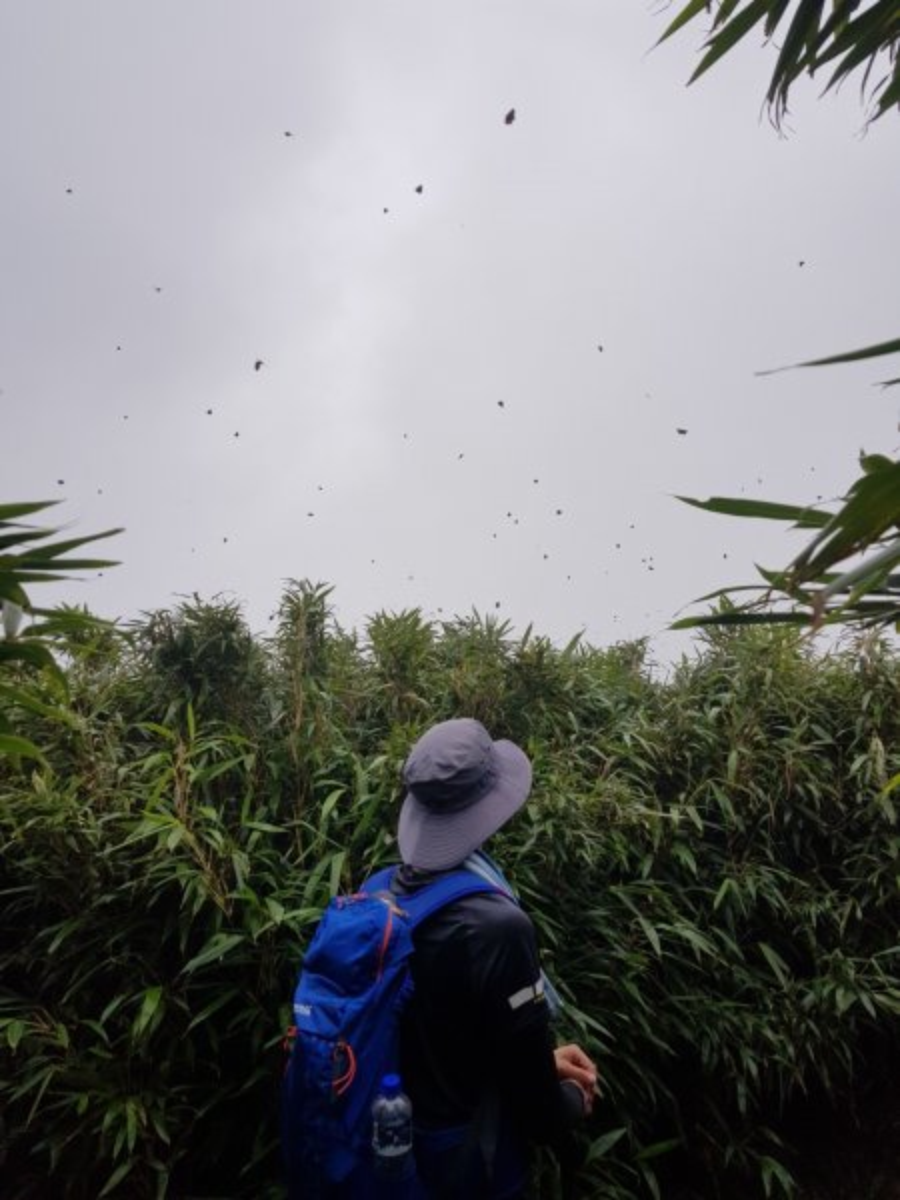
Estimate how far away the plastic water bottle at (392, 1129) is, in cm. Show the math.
Edges: (390, 1073), (393, 1185)
True span ~ 16.9 cm
Span in pixels = sqrt((393 - 390)**2 + (1185 - 1073)**2) = 112 px
Focal length ~ 890 px
Distance from the camera = focal length * true span / span in pixels = 890 * 16.9 / 112 = 134.3 cm
